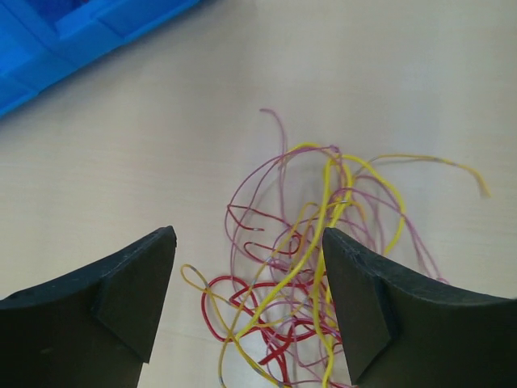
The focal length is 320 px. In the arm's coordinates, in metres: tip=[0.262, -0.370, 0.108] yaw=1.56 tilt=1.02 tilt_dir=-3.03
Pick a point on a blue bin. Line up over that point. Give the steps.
Blue bin: at (51, 38)
Going straight down, the gripper lands at: (277, 234)
Gap right in the picture ≈ -0.146 m
Gap up in the picture ≈ 0.135 m
Picture right, in the arm's axes = (cos(yaw), sin(yaw)) = (cos(1.56), sin(1.56)) = (0.011, 1.000)
Picture up, in the arm's axes = (-sin(yaw), cos(yaw)) = (-1.000, 0.011)
Move = gap right × picture right + gap up × picture up = -0.146 × (0.011, 1.000) + 0.135 × (-1.000, 0.011) = (-0.137, -0.145) m
Goal = tip + move = (0.262, -0.370) + (-0.137, -0.145) = (0.125, -0.515) m
Distance to move = √((-0.137)² + (-0.145)²) = 0.199 m
Lined up already (within 0.02 m)? 0.199 ≥ 0.02, so no
